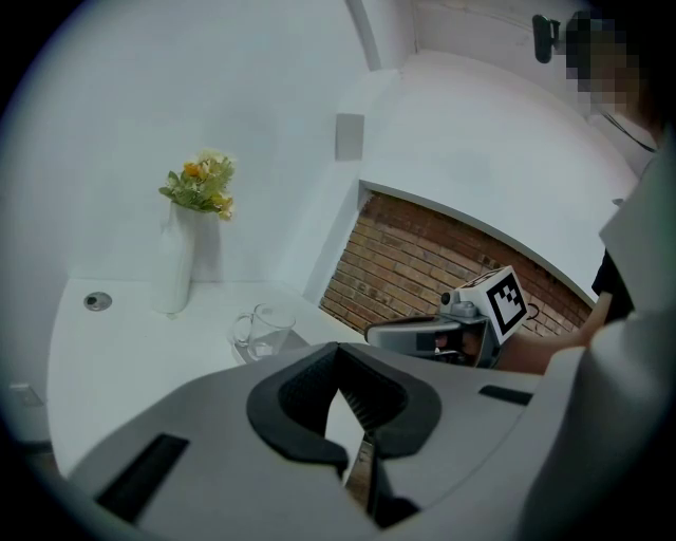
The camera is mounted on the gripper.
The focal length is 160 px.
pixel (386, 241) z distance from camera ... 0.82 metres.
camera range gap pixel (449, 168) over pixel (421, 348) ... 0.45 metres.
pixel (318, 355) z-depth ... 0.09 metres.
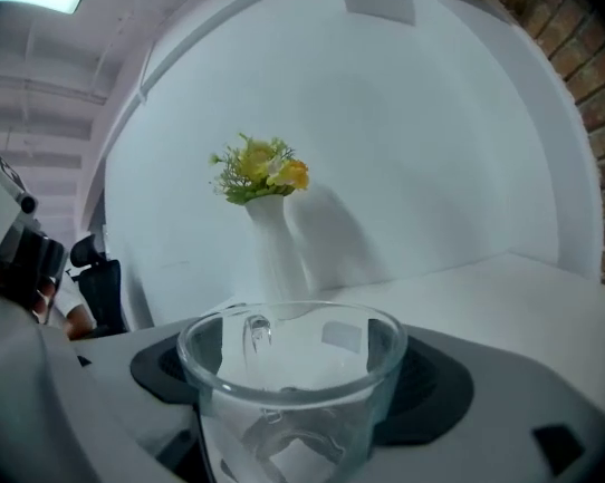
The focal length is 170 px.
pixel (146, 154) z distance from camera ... 0.64 metres.
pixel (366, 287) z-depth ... 0.37 metres.
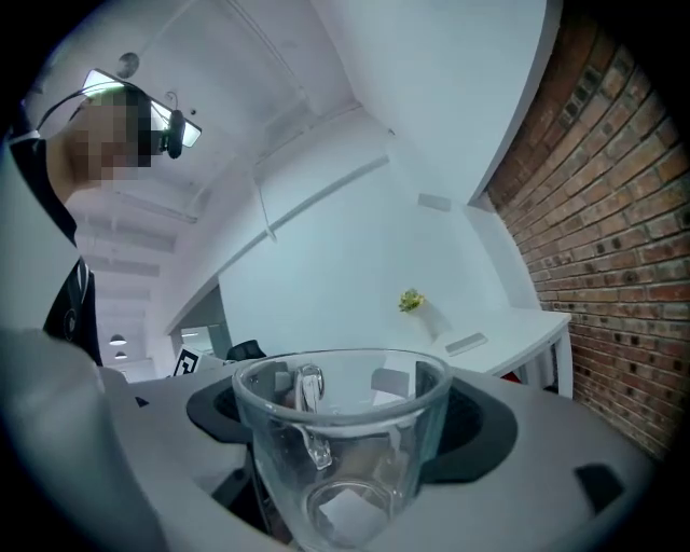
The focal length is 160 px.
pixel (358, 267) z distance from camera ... 1.17 metres.
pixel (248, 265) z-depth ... 1.57 metres.
